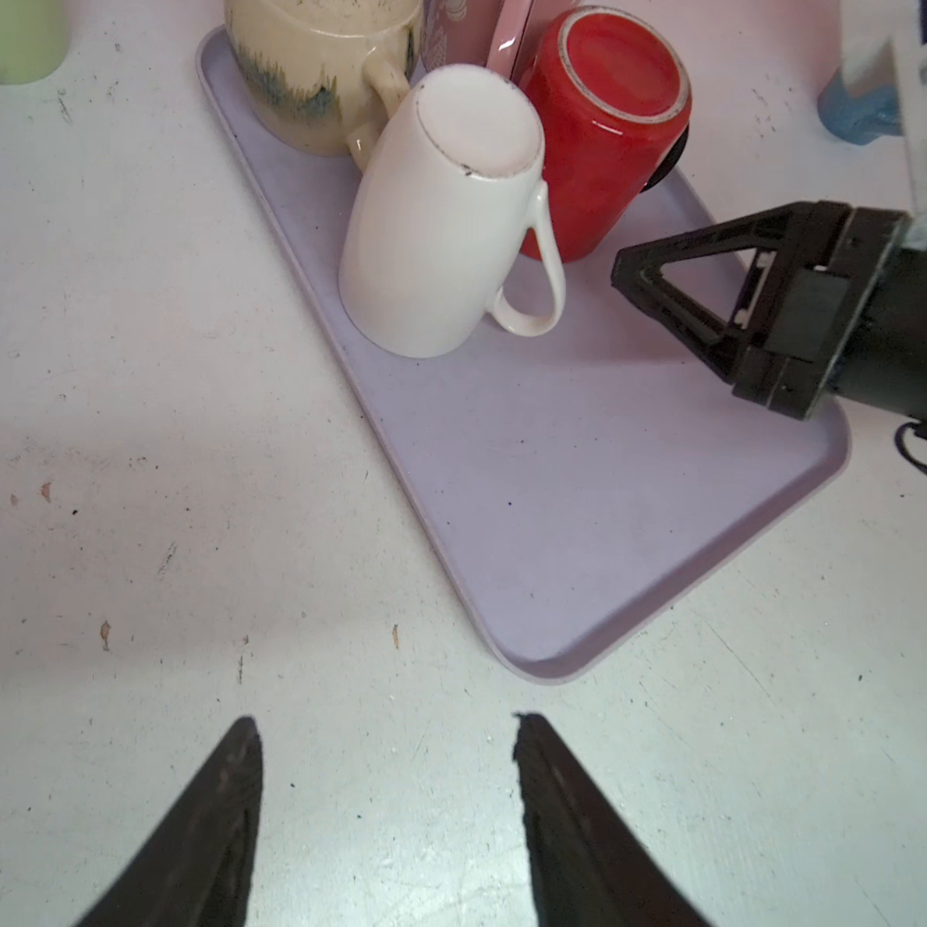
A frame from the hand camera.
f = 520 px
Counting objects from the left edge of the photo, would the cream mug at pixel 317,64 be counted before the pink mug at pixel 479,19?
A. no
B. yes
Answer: B
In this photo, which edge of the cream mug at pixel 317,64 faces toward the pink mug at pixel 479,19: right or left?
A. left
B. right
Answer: B
